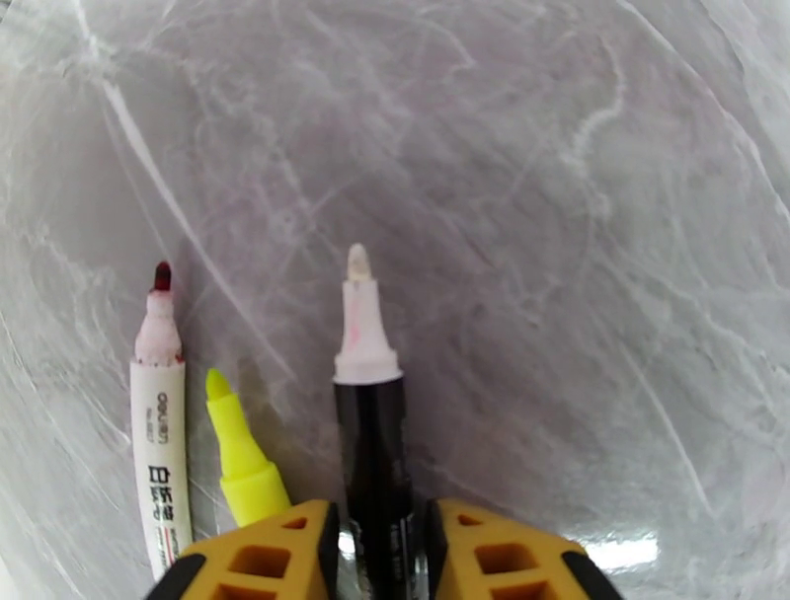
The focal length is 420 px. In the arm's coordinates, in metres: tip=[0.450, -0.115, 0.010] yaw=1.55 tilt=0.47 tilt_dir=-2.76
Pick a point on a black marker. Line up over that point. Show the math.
Black marker: at (368, 376)
Going straight down, the gripper lands at: (397, 514)
Error right in the image ≈ -0.004 m
Error up in the image ≈ 0.037 m
Image right, in the arm's axes = (cos(yaw), sin(yaw)) = (cos(1.55), sin(1.55)) = (0.021, 1.000)
Image up, in the arm's axes = (-sin(yaw), cos(yaw)) = (-1.000, 0.021)
Move = error right * image right + error up * image up = -0.004 * (0.021, 1.000) + 0.037 * (-1.000, 0.021) = (-0.037, -0.003) m
Target = tip + move = (0.450, -0.115) + (-0.037, -0.003) = (0.413, -0.118) m
Distance to move = sqrt((-0.037)^2 + (-0.003)^2) = 0.037 m
Lined up before moving (within 0.02 m)? 0.037 >= 0.02, so no
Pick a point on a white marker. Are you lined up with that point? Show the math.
White marker: at (157, 369)
Going straight down, the gripper lands at: (397, 514)
Error right in the image ≈ -0.060 m
Error up in the image ≈ 0.034 m
Image right, in the arm's axes = (cos(yaw), sin(yaw)) = (cos(1.55), sin(1.55)) = (0.021, 1.000)
Image up, in the arm's axes = (-sin(yaw), cos(yaw)) = (-1.000, 0.021)
Move = error right * image right + error up * image up = -0.060 * (0.021, 1.000) + 0.034 * (-1.000, 0.021) = (-0.035, -0.059) m
Target = tip + move = (0.450, -0.115) + (-0.035, -0.059) = (0.415, -0.174) m
Distance to move = sqrt((-0.035)^2 + (-0.059)^2) = 0.069 m
Lined up (within 0.02 m)? 0.069 >= 0.02, so no
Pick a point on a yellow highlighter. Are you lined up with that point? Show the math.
Yellow highlighter: at (251, 482)
Going straight down, the gripper lands at: (397, 514)
Error right in the image ≈ -0.034 m
Error up in the image ≈ 0.008 m
Image right, in the arm's axes = (cos(yaw), sin(yaw)) = (cos(1.55), sin(1.55)) = (0.021, 1.000)
Image up, in the arm's axes = (-sin(yaw), cos(yaw)) = (-1.000, 0.021)
Move = error right * image right + error up * image up = -0.034 * (0.021, 1.000) + 0.008 * (-1.000, 0.021) = (-0.009, -0.034) m
Target = tip + move = (0.450, -0.115) + (-0.009, -0.034) = (0.441, -0.149) m
Distance to move = sqrt((-0.009)^2 + (-0.034)^2) = 0.035 m
Lined up (within 0.02 m)? 0.035 >= 0.02, so no
